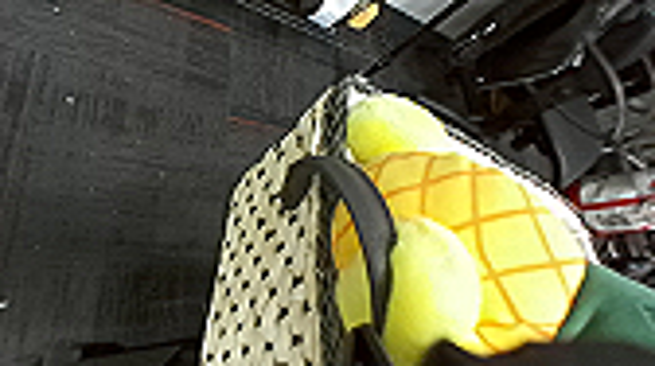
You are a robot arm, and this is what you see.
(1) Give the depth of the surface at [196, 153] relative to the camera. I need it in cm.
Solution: 91
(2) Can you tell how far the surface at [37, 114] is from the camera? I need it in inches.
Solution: 29
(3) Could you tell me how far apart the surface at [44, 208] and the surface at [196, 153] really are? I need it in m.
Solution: 0.34
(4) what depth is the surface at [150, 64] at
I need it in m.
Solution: 0.90
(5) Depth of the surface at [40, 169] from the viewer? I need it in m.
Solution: 0.71
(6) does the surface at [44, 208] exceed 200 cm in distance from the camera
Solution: no
